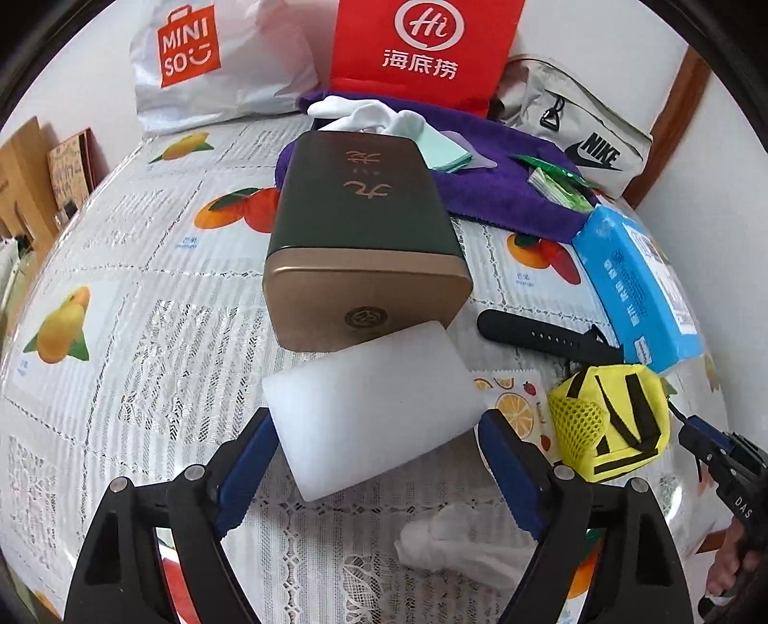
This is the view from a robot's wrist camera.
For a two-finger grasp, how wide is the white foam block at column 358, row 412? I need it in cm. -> 4.8cm.
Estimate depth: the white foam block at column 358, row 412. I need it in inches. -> 4.1in.
